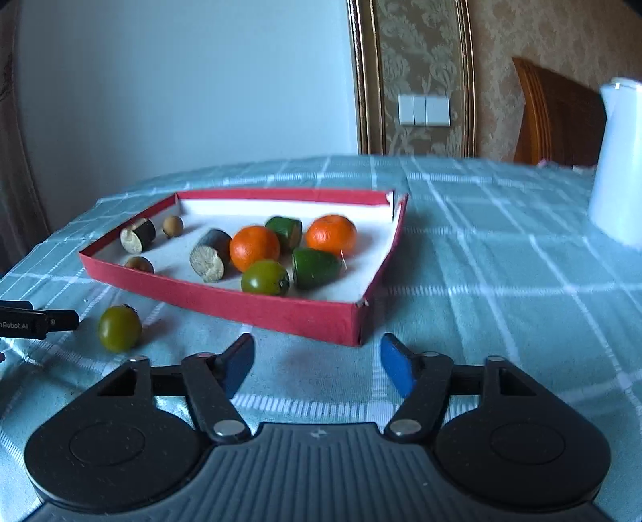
depth of the surface at (248, 247)
Tell me briefly.
I'd estimate 9.6 in.
Now find how far the surface at (248, 247) is from the surface at (252, 21). Tell me briefly.
approx 33.1 in
Order the surface at (289, 214) and the surface at (252, 21) by distance to the camera: which is closest? Tell me briefly.
the surface at (289, 214)
